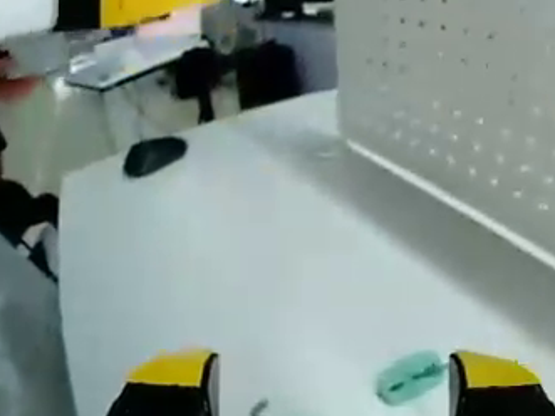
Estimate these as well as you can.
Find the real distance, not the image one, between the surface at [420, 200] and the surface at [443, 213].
Straight line: 1.3 in.
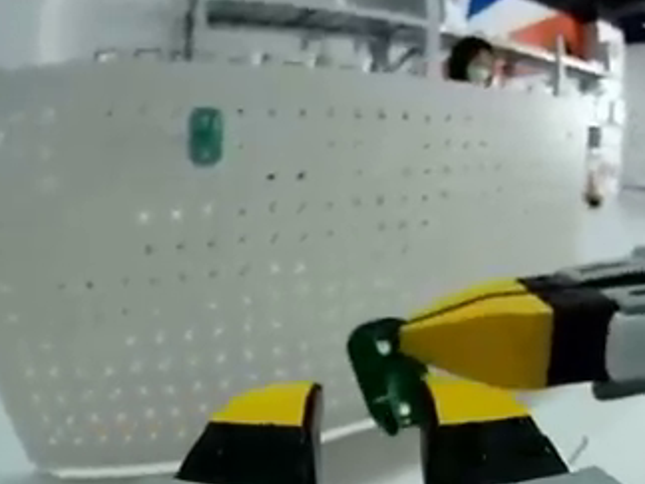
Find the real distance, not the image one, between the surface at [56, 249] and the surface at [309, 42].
Straight line: 112.7 in.
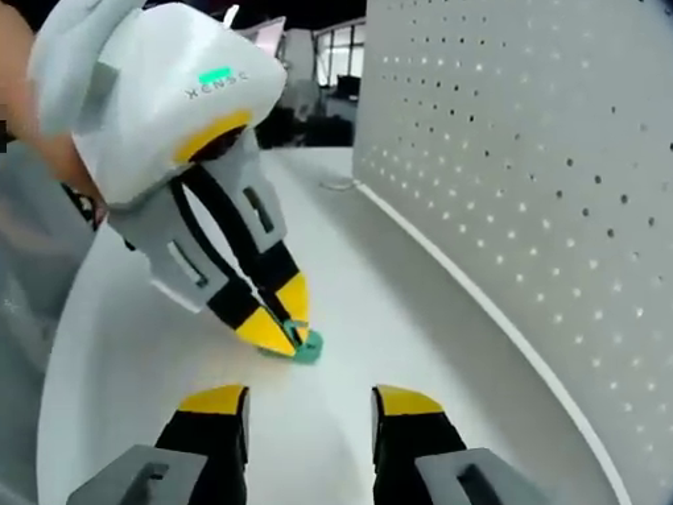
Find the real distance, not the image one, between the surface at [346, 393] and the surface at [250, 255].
Straight line: 4.1 in.
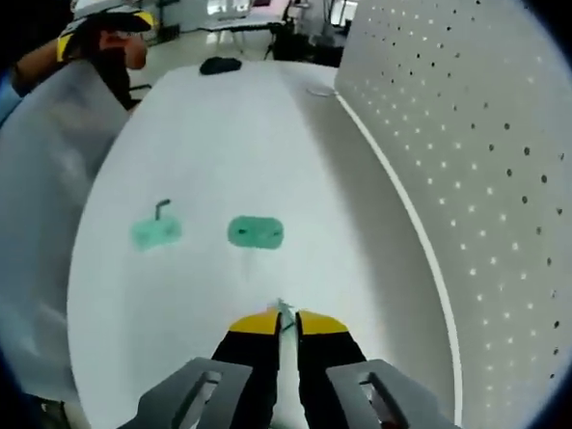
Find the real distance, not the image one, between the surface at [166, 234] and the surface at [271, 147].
Straight line: 6.0 in.
